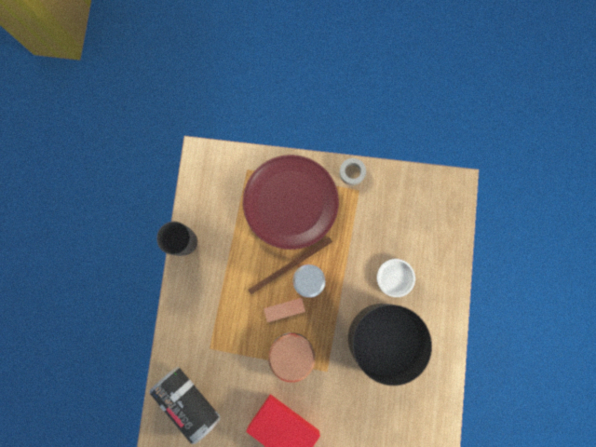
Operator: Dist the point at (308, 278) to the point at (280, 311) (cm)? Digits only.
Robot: 15.1
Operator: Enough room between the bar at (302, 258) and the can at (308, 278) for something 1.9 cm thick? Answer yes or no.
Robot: No
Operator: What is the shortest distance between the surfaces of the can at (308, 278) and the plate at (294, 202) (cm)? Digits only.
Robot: 3.6
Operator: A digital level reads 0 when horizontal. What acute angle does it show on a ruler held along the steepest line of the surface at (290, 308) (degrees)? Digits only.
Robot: 0
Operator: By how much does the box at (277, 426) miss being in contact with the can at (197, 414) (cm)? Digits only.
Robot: 5.1
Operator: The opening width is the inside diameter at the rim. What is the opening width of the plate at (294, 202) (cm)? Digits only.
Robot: 17.7
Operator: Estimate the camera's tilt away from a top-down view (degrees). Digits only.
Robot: 7
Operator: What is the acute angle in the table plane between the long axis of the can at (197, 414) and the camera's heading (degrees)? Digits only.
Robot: 43
